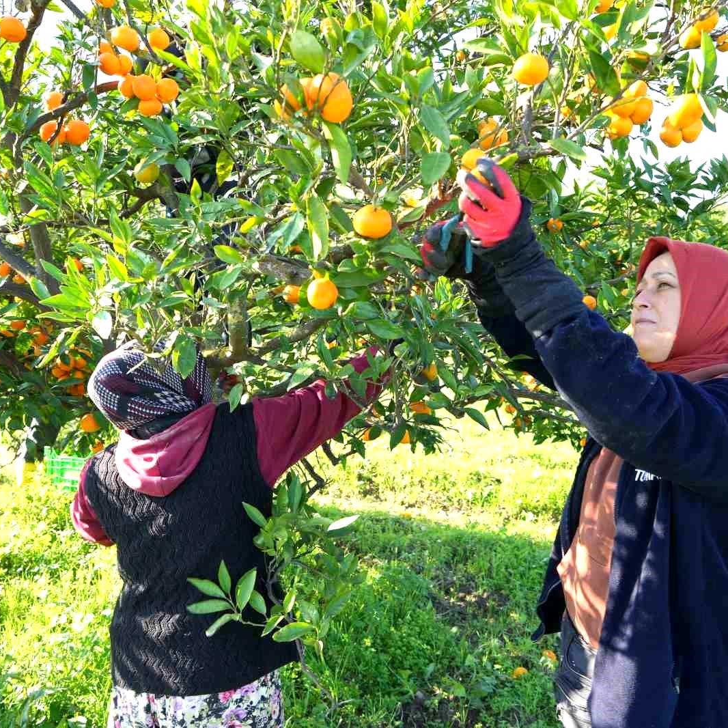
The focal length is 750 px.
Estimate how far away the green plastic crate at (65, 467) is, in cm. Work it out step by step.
Edges: (44, 451), (85, 462)
True size: about 30.7 cm
Apparent size = sqrt((85 - 44)^2 + (462 - 451)^2) = 42 px
Depth = focal length * true size / apparent size = 750 * 30.7 / 42 = 548.2 cm
